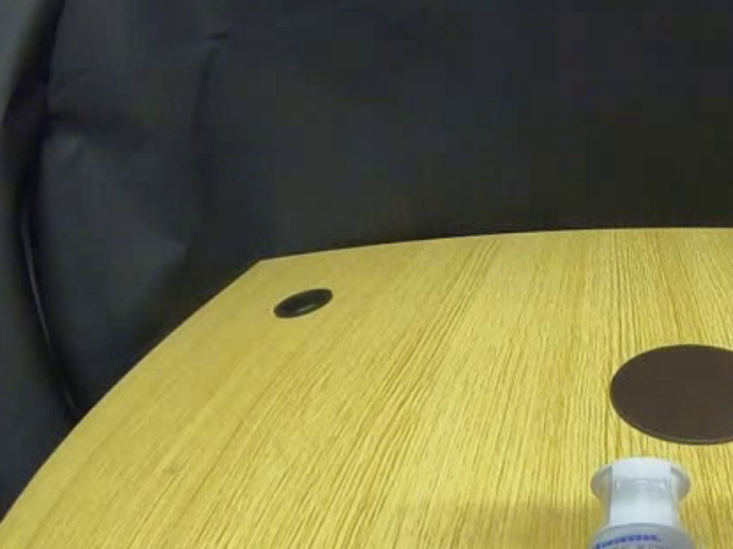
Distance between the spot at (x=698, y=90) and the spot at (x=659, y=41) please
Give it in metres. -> About 0.06 m
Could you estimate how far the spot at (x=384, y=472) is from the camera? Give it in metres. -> About 0.28 m
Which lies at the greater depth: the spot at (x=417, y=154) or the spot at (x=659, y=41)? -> The spot at (x=417, y=154)
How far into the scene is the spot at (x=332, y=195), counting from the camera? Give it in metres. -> About 0.57 m
